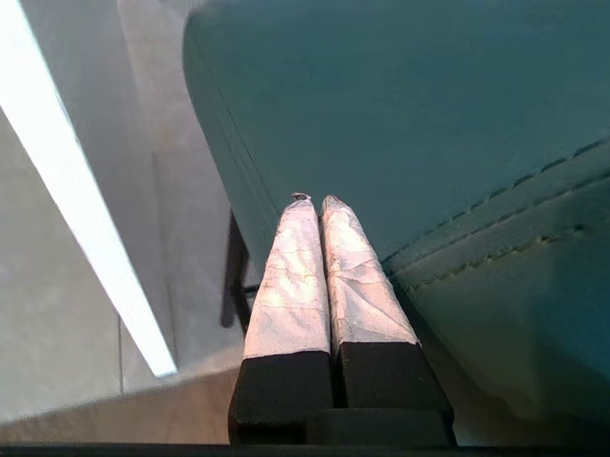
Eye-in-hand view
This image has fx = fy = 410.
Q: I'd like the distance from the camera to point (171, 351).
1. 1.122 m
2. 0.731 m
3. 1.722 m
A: 2.
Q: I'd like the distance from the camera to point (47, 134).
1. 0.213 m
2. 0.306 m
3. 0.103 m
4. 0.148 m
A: 2.
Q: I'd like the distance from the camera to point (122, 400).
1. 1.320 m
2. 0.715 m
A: 2.
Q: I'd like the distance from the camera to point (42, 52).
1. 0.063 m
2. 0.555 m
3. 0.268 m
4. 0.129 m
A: 3.
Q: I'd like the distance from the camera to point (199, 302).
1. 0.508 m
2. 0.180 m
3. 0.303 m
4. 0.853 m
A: 4.
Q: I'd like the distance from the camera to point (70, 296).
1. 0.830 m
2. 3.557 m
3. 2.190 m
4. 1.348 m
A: 1.
